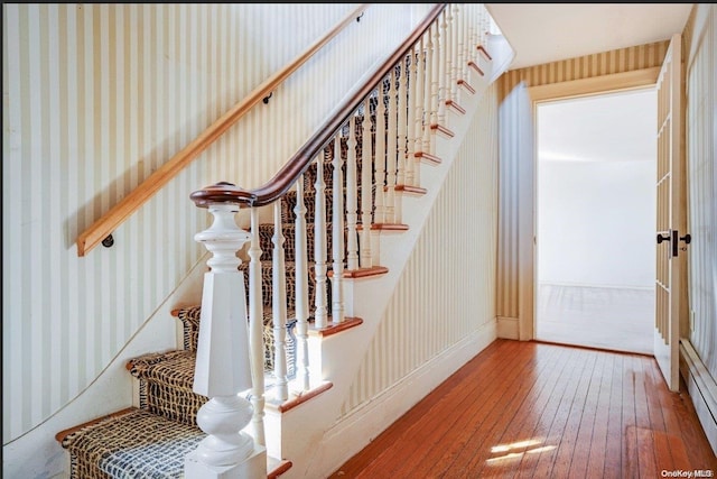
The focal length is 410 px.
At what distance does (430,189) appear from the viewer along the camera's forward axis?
7.87ft

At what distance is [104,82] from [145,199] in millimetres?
521

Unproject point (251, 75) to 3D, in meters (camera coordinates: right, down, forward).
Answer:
(-0.65, -0.99, 2.48)

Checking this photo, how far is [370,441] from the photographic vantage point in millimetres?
1881

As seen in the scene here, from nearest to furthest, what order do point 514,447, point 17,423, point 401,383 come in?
point 17,423, point 514,447, point 401,383

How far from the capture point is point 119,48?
180cm

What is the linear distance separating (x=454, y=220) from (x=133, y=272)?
1.98 metres

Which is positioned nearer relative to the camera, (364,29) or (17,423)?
(17,423)

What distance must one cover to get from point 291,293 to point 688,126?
8.63 feet

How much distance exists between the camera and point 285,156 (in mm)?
2762

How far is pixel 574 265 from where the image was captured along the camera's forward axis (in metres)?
8.01

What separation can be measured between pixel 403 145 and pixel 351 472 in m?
1.51

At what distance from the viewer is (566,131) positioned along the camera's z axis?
19.6 feet

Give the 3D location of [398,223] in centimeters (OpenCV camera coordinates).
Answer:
(20, -8, 208)

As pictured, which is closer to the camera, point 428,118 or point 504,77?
point 428,118

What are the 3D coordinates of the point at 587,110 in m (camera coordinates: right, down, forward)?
(2.78, -1.56, 4.99)

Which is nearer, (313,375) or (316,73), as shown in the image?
(313,375)

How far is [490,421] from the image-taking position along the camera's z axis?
206cm

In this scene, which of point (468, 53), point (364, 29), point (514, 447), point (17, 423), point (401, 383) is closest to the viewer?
point (17, 423)

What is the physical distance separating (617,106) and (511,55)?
7.56 feet

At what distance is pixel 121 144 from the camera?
181 cm

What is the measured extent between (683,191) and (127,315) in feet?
10.9

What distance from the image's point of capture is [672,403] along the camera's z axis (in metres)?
2.28
